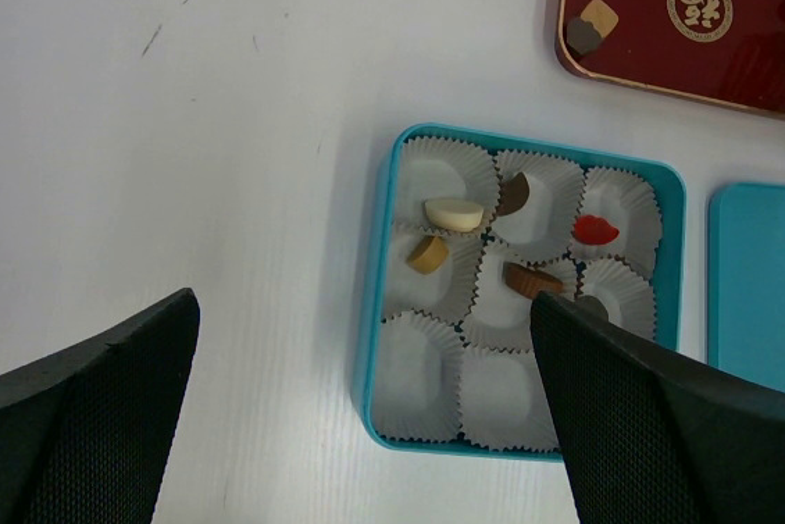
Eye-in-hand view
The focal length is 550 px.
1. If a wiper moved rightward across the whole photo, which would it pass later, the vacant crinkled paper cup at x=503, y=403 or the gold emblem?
The gold emblem
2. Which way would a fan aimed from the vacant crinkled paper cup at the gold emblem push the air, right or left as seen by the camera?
Right
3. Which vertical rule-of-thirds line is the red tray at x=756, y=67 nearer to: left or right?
Right
